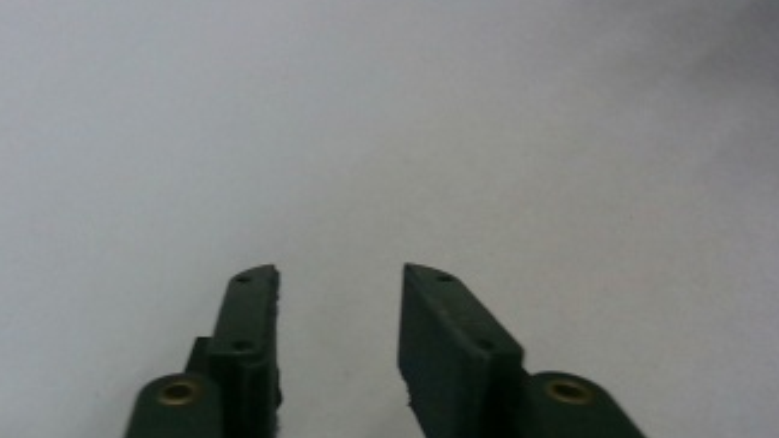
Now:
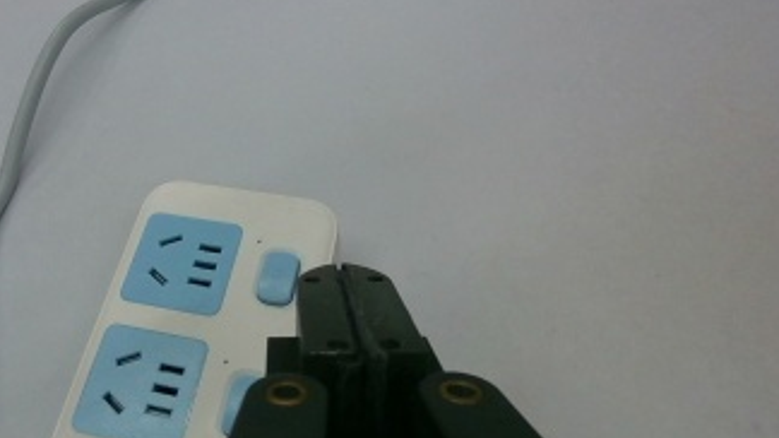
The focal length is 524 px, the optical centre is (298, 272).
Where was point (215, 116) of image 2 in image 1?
out of view
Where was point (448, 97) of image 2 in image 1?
[119, 219]
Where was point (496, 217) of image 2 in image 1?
[168, 348]
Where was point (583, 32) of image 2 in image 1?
[259, 115]
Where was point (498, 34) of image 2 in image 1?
[174, 138]
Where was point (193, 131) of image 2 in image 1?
out of view
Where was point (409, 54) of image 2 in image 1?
[81, 181]
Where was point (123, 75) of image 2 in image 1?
out of view
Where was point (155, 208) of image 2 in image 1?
out of view
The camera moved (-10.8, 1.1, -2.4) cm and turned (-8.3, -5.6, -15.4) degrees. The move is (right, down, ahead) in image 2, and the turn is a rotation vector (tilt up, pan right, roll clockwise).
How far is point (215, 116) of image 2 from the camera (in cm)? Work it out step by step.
Match in image 1: out of view, so can't triangulate
Depth by eye ≈ 24.0 cm
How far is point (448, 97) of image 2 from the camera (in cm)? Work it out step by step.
Match in image 1: (119, 219)
Lens distortion: small
With the camera's turn undone = (119, 219) rotated by (8.3, 5.6, 15.4) degrees = (200, 104)
Parallax in x = 200 - 448 = -248 px
Pixels from centre = 200 - 298 = -98 px
Depth = (focal length × move right - pixels from centre × move ahead) / parallax = (524 × (-10.8) - (-98) × (-2.4)) / (-248) = (-5659.2 - 235.2) / (-248) = -5894.4 / (-248) = 23.8 cm
